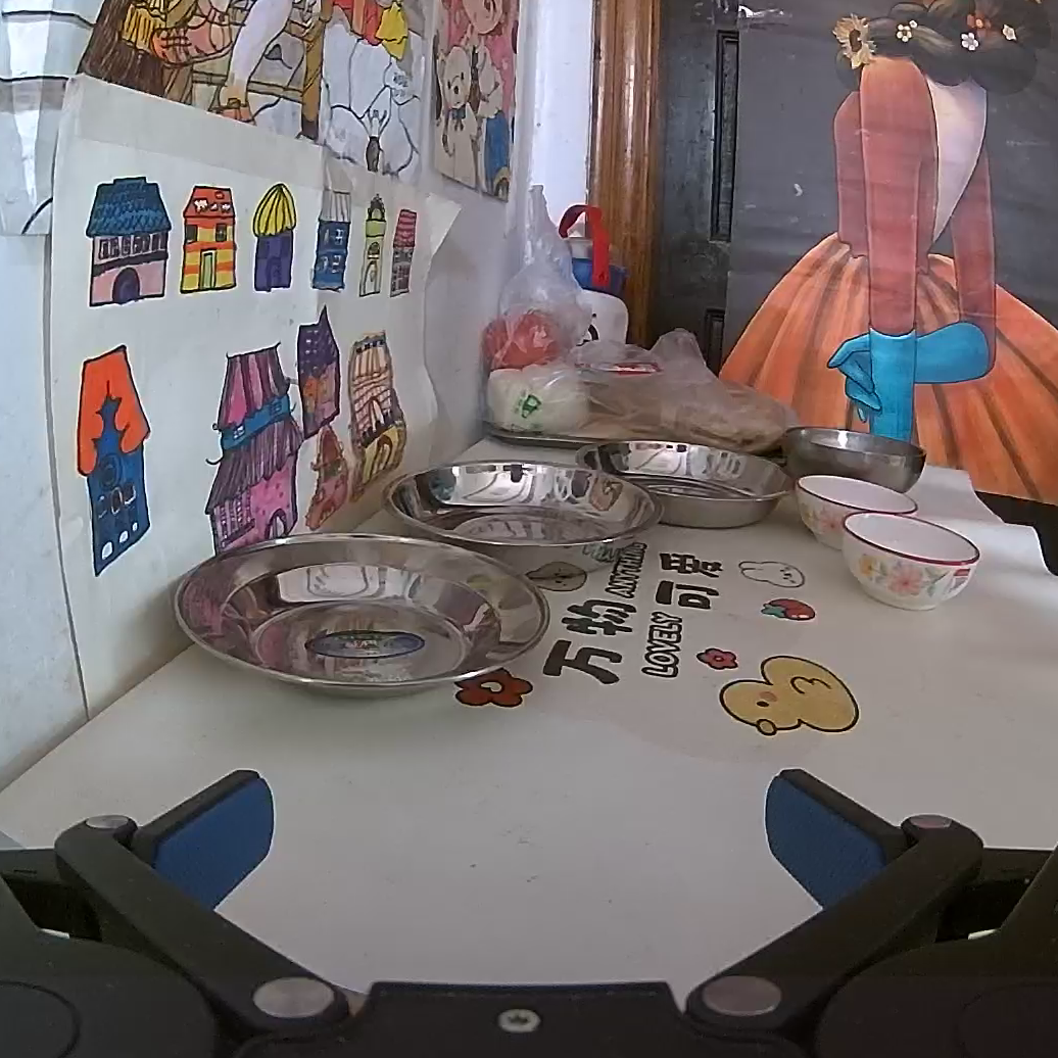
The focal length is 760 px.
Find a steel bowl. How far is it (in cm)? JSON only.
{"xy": [377, 615], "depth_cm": 34.8}
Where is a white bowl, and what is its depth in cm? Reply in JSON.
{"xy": [905, 560], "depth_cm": 37.5}
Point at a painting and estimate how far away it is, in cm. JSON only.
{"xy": [110, 431], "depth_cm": 24.8}
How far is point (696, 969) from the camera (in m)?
0.18
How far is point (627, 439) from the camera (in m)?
0.61
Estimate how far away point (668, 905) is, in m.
0.20
